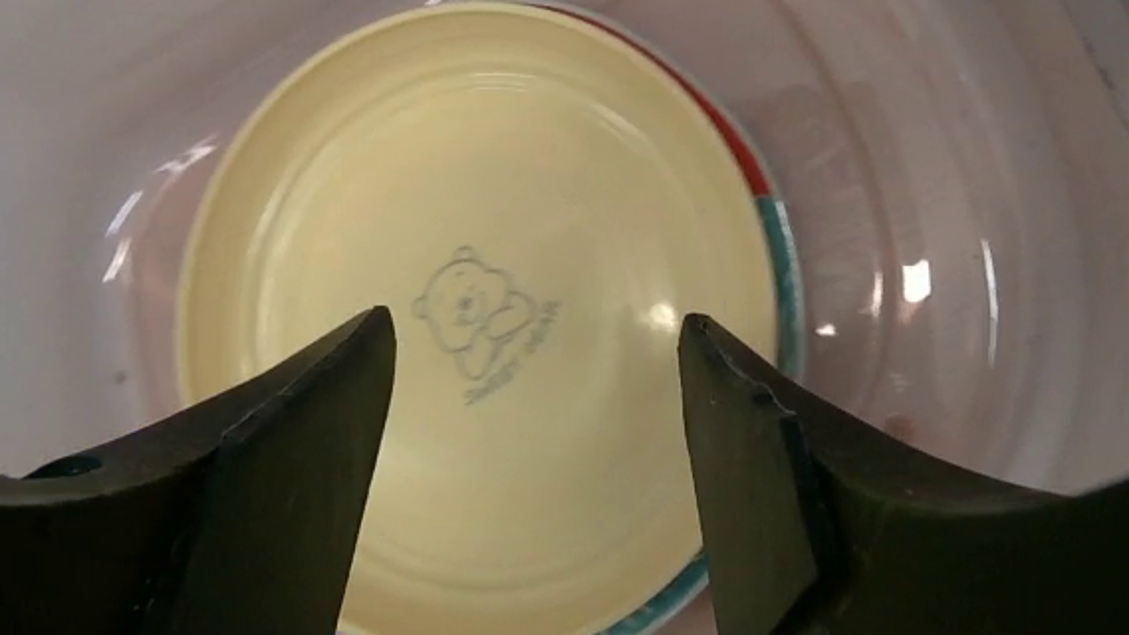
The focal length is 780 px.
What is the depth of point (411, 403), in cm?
25.7
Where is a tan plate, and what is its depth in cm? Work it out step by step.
Position in the image: (479, 324)
Edge pixels: (316, 59), (665, 582)
Size in the image = sqrt((665 - 316)^2 + (582 - 59)^2) = 629 px
Real size ≈ 19.5 cm
Depth = focal length * real size / size in the image = 780 * 19.5 / 629 = 24.2 cm
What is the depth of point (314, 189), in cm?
27.0
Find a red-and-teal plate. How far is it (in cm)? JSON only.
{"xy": [766, 215], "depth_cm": 21.4}
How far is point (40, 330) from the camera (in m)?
0.351
